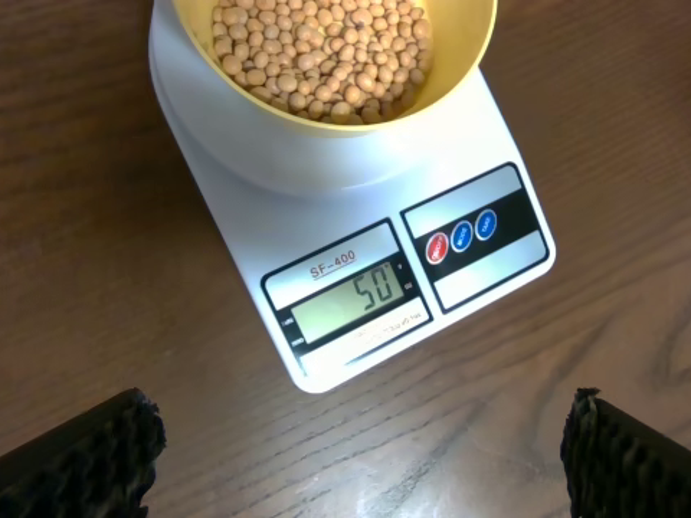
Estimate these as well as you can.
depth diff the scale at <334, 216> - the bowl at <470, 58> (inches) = 1.7
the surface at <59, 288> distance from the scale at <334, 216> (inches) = 5.2
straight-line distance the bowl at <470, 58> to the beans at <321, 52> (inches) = 2.5
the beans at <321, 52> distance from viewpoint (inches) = 7.8
